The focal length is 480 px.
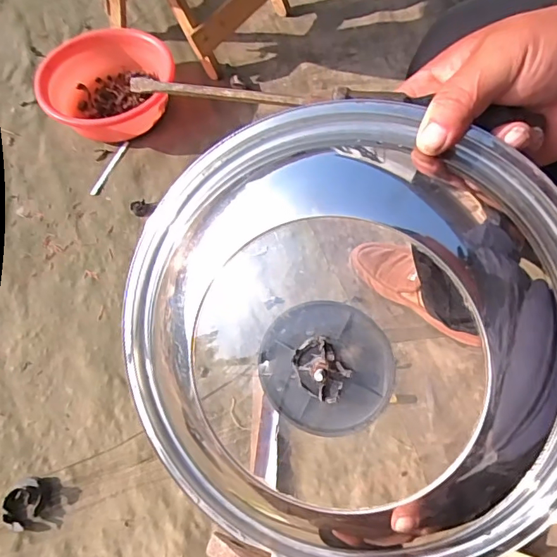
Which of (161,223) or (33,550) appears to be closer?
(161,223)

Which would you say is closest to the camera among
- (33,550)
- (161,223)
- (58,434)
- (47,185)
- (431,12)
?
(161,223)

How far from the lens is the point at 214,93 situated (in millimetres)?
295

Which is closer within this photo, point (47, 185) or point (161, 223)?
point (161, 223)

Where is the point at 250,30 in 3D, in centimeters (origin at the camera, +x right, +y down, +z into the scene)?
(-6.3, -56.9, 109.4)

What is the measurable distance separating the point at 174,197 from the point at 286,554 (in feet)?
0.799

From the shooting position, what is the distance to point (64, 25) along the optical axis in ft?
3.619

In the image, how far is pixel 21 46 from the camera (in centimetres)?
106.8

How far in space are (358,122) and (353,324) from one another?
0.118 metres

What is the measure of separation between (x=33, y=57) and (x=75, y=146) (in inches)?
11.37

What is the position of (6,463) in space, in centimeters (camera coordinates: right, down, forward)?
(-38.6, 26.1, 67.5)

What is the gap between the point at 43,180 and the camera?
90.5 cm

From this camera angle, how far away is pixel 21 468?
67.2cm

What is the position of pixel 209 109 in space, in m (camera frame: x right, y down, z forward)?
(-0.135, -0.328, 0.927)

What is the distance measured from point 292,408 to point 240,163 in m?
0.150

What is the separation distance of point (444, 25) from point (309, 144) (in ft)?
3.257

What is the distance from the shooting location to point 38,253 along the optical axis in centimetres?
82.9

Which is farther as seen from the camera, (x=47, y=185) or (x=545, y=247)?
(x=47, y=185)

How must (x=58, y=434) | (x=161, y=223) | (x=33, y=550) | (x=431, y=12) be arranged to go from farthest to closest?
(x=431, y=12) > (x=58, y=434) > (x=33, y=550) > (x=161, y=223)

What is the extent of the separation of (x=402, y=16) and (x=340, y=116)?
987mm

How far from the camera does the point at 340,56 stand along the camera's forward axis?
1032 millimetres

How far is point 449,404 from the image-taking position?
0.686 m

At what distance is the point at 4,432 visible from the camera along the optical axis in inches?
27.43
